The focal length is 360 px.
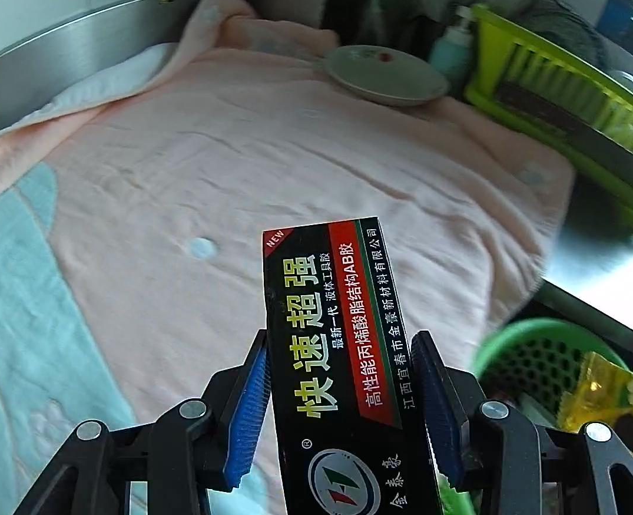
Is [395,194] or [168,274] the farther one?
[395,194]

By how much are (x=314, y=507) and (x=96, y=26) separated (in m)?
0.501

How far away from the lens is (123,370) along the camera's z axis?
19.3cm

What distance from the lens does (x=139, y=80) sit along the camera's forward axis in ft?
1.224

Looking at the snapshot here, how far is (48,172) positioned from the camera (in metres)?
0.285

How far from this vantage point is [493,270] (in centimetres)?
29.8

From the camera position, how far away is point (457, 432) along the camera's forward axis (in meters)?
0.068

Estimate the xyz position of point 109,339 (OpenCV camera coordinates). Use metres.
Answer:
(-0.134, 0.053, 0.203)

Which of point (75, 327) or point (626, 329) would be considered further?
point (626, 329)

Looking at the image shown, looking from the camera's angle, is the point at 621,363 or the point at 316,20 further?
the point at 316,20

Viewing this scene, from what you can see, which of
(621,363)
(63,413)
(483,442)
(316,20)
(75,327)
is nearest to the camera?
(483,442)

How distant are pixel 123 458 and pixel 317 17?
0.613 meters

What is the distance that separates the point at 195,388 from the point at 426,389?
0.499 ft

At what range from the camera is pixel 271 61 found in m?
0.469

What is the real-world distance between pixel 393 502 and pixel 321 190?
0.270 m

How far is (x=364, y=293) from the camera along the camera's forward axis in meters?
0.110

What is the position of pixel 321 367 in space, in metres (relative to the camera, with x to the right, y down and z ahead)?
(0.001, 0.031, 0.099)

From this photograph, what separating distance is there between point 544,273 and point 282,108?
334 millimetres

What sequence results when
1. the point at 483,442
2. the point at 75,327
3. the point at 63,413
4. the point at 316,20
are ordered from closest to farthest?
the point at 483,442, the point at 63,413, the point at 75,327, the point at 316,20

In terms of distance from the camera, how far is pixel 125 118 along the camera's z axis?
0.348 meters

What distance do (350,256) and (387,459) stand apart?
0.210 ft

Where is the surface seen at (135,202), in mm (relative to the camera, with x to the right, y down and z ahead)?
(-153, -45, 277)

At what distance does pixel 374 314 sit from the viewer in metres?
0.106
